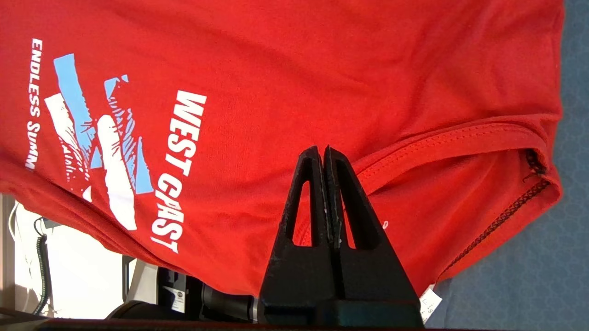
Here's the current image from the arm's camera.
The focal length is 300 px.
**Find the depth of the spot at pixel (285, 68). Round it.**
19 centimetres.

**Could you check if the shirt @ (322, 69) is closer to the camera than 11 centimetres?**
No.

**What's the range from the camera to the spot at pixel (468, 262)? Round it.**
17 centimetres.

